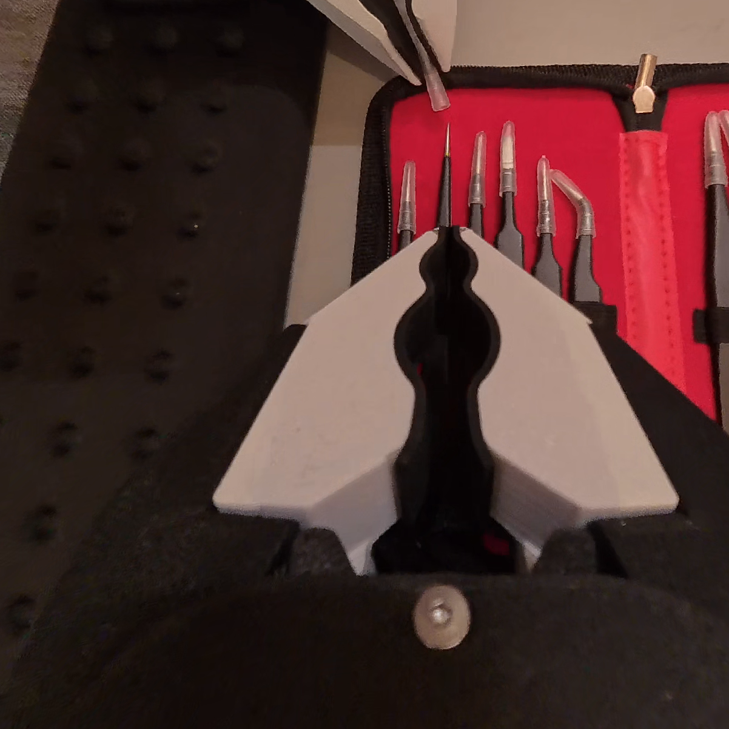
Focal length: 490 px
The photo places the thin pointed tweezer near (446, 185) at a depth of 147 mm.
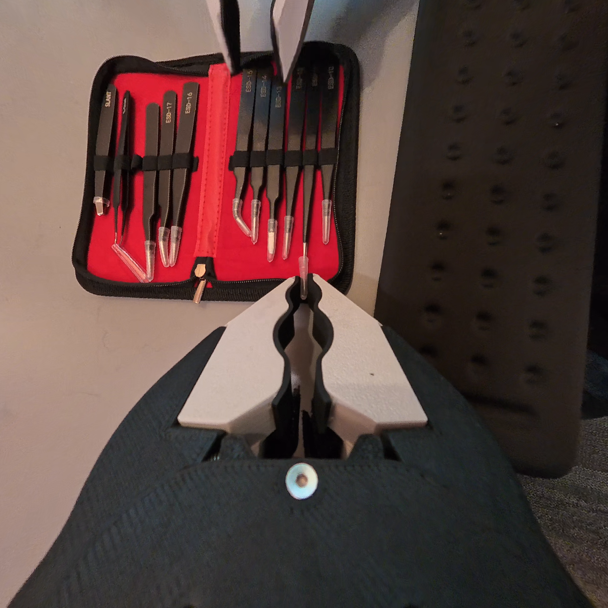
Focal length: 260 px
The photo places the open zip case near (85, 197) at a depth of 176 mm.
